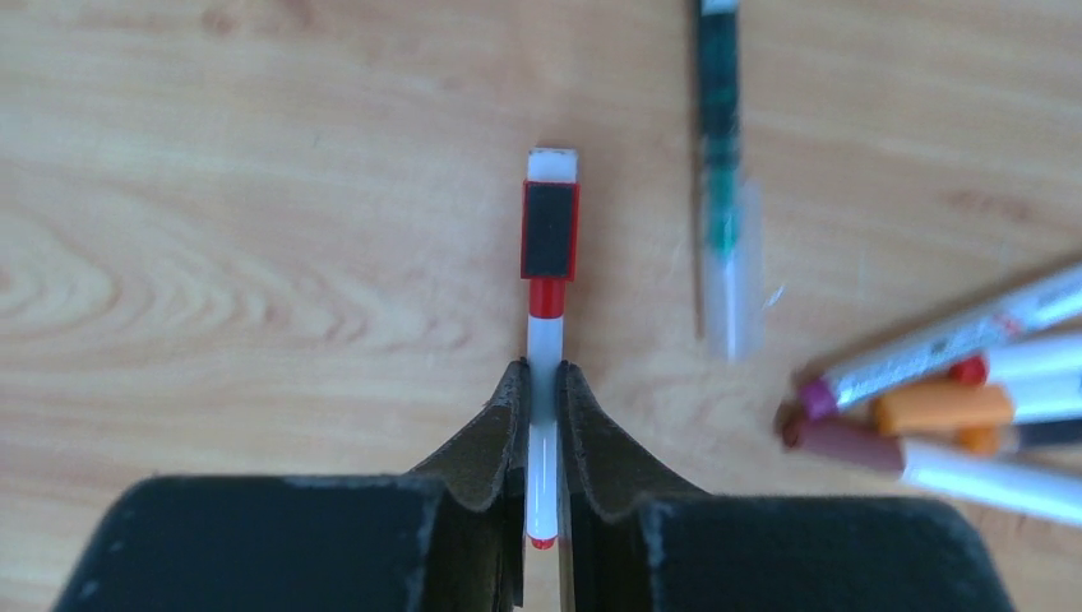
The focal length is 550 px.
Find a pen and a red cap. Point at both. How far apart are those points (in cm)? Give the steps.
Pen: pixel (1039, 305), depth ≈ 13.5 cm
Red cap: pixel (967, 372), depth ≈ 14.4 cm
Offset across the image ≈ 2.1 cm
Depth offset = 14.4 - 13.5 = 0.9 cm
Distance = √(offset across the image² + depth offset²) = √(2.1² + 0.9²) = 2.3 cm
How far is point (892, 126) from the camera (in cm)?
13.2
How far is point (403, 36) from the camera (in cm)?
13.1
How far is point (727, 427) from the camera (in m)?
0.159
